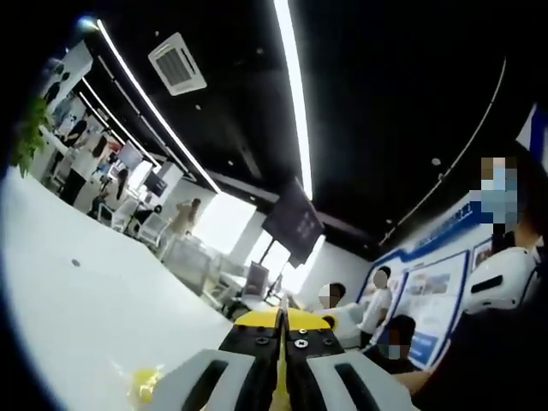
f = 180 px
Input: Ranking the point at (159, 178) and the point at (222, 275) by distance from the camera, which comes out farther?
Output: The point at (159, 178) is the farther one.
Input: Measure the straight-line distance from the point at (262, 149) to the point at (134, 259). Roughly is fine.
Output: Looks like 2.8 m.
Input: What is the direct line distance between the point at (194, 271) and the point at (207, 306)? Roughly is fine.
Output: Just about 0.8 m.
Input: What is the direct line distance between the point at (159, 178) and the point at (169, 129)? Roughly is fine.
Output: approx 1.3 m
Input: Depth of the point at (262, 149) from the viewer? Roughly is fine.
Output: It's about 3.0 m away.
